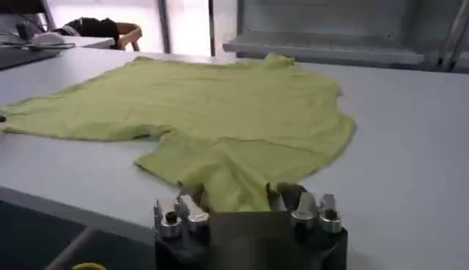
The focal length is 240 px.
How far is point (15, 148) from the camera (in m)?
0.296
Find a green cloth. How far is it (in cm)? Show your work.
Location: (246, 122)
Endpoints: (49, 136), (352, 131)
Apparent span = sqrt((352 - 49)^2 + (136 - 131)^2) = 303 px
Physical span: about 40.5 cm
Depth = focal length * physical span / apparent span = 240 * 40.5 / 303 = 32.1 cm
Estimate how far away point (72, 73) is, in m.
0.577
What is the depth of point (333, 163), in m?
0.268
